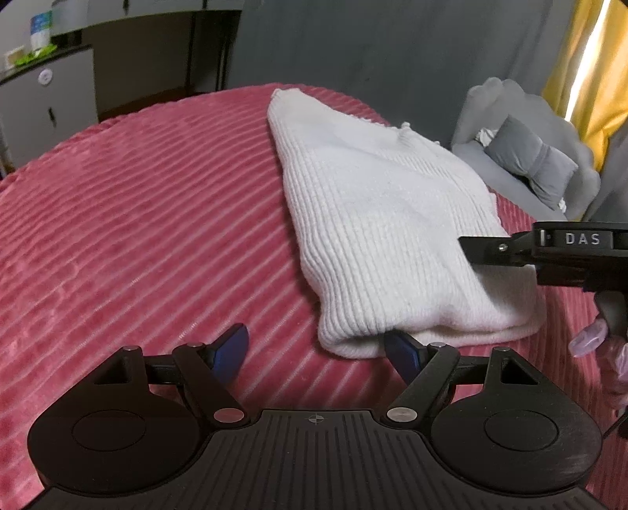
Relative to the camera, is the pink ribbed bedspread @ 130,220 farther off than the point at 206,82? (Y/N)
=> N
